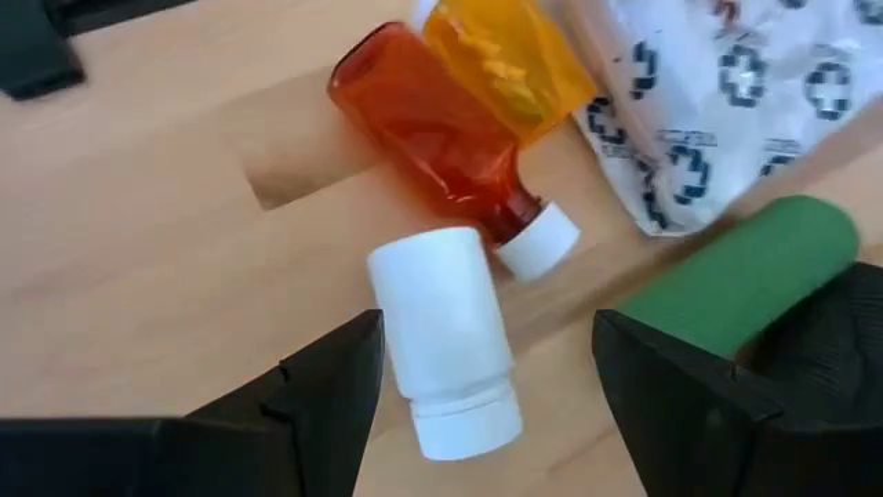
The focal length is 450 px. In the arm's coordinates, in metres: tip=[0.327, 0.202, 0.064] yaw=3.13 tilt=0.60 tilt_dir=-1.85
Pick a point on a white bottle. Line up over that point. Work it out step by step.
White bottle: pixel (444, 338)
Where the gripper would land: (454, 333)
Offset right in the picture ≈ -0.004 m
Offset up in the picture ≈ -0.002 m
Picture right, in the arm's axes = (cos(yaw), sin(yaw)) = (cos(3.13), sin(3.13)) = (-1.000, 0.012)
Picture up, in the arm's axes = (-sin(yaw), cos(yaw)) = (-0.012, -1.000)
Move = offset right × picture right + offset up × picture up = -0.004 × (-1.000, 0.012) + (-0.002) × (-0.012, -1.000) = (0.004, 0.002) m
Goal = tip + move = (0.327, 0.202) + (0.004, 0.002) = (0.331, 0.204) m
Distance to move = √(0.004² + 0.002²) = 0.004 m
Already lined up (within 0.02 m)? 0.004 < 0.02, so yes
